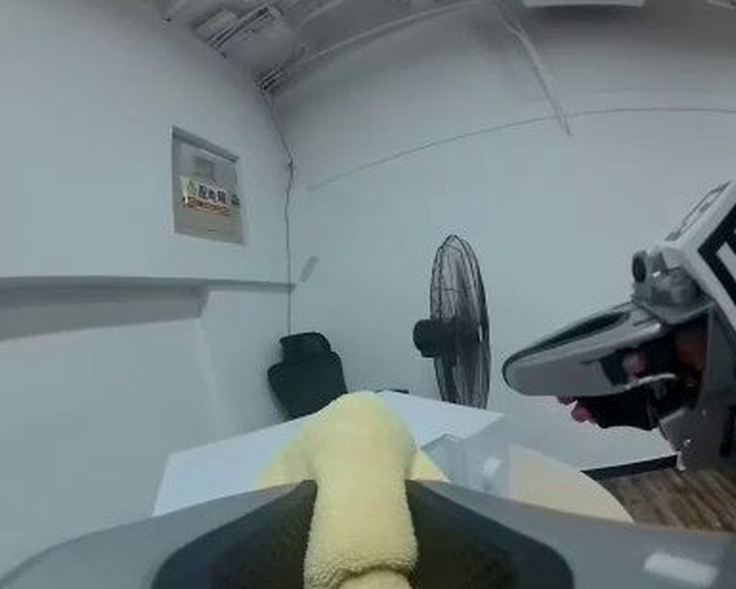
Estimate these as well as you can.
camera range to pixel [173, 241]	3.6 feet.
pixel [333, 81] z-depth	6.2 feet.
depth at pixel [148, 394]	3.1 feet.
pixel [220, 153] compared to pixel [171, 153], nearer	Pixel [171, 153].
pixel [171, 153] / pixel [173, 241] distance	1.4 feet.
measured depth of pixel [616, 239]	4.3 feet.
